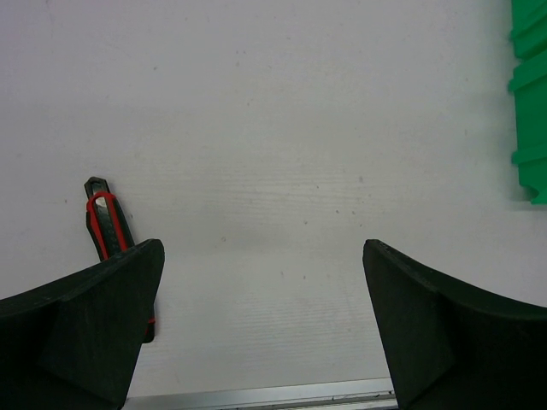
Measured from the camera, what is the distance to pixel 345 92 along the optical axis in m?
0.37

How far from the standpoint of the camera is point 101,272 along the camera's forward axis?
0.10 m

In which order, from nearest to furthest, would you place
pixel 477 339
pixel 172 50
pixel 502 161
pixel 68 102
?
1. pixel 477 339
2. pixel 68 102
3. pixel 172 50
4. pixel 502 161

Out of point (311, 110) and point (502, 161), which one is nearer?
point (311, 110)

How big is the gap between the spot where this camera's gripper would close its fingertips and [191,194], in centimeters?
19.9

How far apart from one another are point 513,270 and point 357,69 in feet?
0.95

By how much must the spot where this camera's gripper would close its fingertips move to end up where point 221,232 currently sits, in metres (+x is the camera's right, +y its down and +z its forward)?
(-0.047, 0.007, 0.182)

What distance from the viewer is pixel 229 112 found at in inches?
13.59

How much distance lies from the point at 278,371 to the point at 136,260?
25.4cm

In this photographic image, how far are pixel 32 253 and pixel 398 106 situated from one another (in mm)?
403

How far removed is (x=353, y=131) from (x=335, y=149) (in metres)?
0.03

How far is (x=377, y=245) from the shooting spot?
5.20 inches

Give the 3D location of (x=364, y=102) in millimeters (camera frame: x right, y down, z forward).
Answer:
(99, -120, 371)

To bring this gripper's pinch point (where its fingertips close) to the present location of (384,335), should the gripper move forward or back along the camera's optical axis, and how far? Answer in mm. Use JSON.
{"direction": "back", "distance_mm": 26}

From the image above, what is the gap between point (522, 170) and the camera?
38.6cm

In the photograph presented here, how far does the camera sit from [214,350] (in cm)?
31.9

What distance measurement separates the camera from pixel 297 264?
13.39 inches

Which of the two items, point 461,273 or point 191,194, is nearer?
point 191,194

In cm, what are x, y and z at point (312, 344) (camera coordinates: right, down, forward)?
(3.7, 13.6, 33.4)

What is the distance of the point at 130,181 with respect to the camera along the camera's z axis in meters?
0.32

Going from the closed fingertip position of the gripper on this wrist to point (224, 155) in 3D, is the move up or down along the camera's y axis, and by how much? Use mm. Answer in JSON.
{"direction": "up", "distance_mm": 71}

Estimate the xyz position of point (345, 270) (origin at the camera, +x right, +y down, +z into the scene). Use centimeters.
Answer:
(7.3, 6.3, 34.8)

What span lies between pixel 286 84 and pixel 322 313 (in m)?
0.24

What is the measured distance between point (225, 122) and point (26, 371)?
0.30 meters

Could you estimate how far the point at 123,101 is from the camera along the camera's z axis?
1.079 feet

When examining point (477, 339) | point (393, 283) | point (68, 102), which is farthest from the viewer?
point (68, 102)

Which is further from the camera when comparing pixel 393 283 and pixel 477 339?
pixel 393 283
